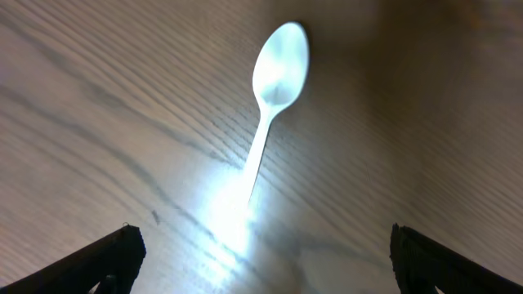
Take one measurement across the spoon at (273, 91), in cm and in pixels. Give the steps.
Actual size ≈ 12.1 cm
Endpoints: (243, 173), (298, 24)
Size in pixels = √((298 - 243)² + (173 - 24)²) = 159 px
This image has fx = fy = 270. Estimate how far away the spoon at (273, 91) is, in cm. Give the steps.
Distance = focal length · actual size / size in pixels = 270 · 12.1 / 159 = 20.5 cm
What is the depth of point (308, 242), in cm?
22.7
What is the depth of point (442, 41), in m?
0.19
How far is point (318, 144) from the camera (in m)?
0.21
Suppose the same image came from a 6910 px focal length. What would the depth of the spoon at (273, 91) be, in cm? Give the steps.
Distance = focal length · actual size / size in pixels = 6910 · 12.1 / 159 = 525.9 cm
